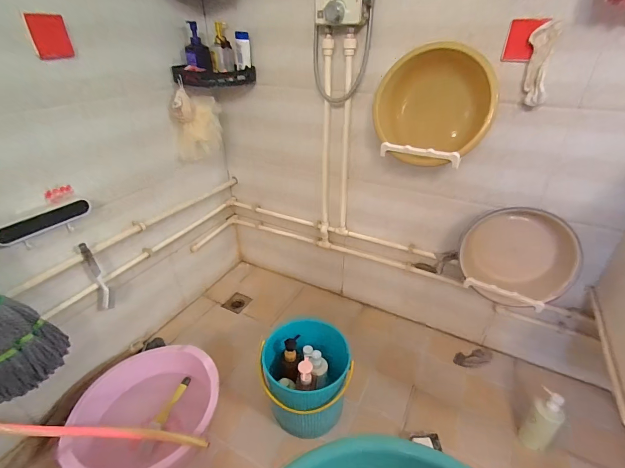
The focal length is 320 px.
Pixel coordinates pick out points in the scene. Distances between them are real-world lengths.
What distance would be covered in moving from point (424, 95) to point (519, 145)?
0.973ft

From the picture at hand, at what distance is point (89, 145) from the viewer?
94.6 centimetres

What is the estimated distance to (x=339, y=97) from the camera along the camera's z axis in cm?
104.9

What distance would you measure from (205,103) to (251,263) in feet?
2.85

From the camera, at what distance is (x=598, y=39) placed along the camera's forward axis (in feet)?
2.34

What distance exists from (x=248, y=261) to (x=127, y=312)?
2.308 ft

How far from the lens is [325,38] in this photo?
98.0 cm

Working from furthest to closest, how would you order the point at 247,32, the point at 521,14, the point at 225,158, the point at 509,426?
the point at 225,158 > the point at 247,32 > the point at 509,426 > the point at 521,14

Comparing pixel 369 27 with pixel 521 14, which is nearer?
pixel 521 14

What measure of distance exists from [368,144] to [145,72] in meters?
0.77

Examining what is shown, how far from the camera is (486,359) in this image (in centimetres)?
123.2

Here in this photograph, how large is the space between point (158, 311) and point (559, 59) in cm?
150.0

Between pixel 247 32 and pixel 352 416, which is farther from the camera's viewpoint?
pixel 247 32

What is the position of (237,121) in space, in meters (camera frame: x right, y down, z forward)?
(-0.316, -0.473, 1.360)

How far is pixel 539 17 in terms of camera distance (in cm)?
75.2

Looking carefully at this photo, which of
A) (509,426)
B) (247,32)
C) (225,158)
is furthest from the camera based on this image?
(225,158)

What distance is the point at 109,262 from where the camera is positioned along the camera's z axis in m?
1.03

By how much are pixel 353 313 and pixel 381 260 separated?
0.27 m

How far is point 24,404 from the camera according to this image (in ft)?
3.04

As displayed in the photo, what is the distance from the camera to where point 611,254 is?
90.2cm

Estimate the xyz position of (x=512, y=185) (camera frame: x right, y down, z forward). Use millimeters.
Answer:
(581, -141, 941)

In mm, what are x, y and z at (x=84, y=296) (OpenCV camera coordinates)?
(-719, 197, 1018)

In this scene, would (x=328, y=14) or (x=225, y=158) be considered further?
(x=225, y=158)
